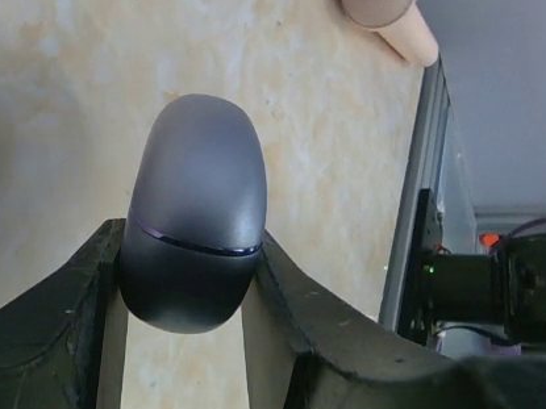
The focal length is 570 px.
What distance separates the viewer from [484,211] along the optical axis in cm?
92.3

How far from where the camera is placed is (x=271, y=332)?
0.102 m

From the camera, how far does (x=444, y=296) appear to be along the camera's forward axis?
0.533 meters

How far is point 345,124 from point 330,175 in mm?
49

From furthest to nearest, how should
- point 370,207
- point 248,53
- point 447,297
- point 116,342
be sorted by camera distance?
point 447,297 > point 370,207 > point 248,53 > point 116,342

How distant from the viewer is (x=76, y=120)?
169 millimetres

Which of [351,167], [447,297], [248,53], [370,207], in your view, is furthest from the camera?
[447,297]

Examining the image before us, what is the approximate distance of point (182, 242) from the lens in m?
0.103

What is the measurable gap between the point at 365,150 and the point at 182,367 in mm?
269

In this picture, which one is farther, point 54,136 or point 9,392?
point 54,136

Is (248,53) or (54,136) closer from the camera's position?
(54,136)

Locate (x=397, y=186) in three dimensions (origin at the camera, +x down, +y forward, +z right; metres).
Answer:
(-0.017, 0.530, 0.108)

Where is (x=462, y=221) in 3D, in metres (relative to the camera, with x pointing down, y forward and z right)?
(0.021, 0.820, 0.251)

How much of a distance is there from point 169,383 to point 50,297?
131mm

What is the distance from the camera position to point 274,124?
30.0cm

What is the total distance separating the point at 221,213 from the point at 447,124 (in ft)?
2.284

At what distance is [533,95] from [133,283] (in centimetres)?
74.6

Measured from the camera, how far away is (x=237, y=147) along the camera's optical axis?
112mm

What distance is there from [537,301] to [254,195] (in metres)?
0.428

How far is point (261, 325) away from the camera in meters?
0.115

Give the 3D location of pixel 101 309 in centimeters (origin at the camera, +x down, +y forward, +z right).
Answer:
(1.9, 10.3, -3.2)

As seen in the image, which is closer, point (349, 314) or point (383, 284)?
point (349, 314)

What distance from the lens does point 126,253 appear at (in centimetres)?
10.7
